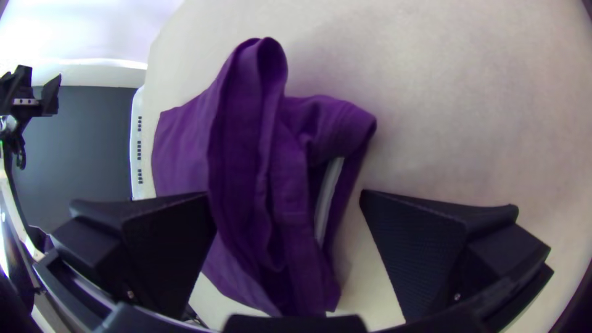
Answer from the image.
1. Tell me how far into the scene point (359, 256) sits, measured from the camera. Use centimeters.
approx. 11.3 cm
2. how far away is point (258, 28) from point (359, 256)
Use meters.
approx. 0.193 m
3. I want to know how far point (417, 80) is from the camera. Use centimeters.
approx. 9.1 cm
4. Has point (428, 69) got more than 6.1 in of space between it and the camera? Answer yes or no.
no
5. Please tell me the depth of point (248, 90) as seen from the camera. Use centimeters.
approx. 8.1 cm
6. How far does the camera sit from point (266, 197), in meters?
approx. 0.081 m
